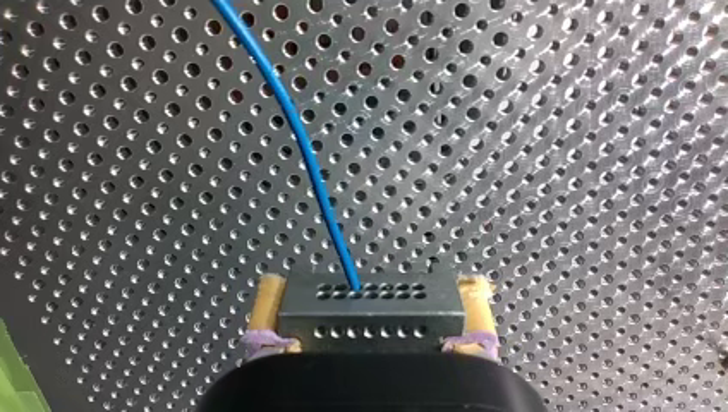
> distance camera the spot at pixel <660, 103>
~12.4 inches
> In this picture, how far from the camera is the spot at pixel <122, 177>?
~13.2 inches
> In the actual world, the spot at pixel <71, 212> is how far from the spot at pixel <138, 139>?
~2.9 inches
> What depth would a depth sensor at the camera report for the spot at pixel <254, 72>?
~12.1 inches
> If you stretched a string from the spot at pixel <254, 72> straight to the spot at pixel <660, 103>, how long would it be?
~9.7 inches
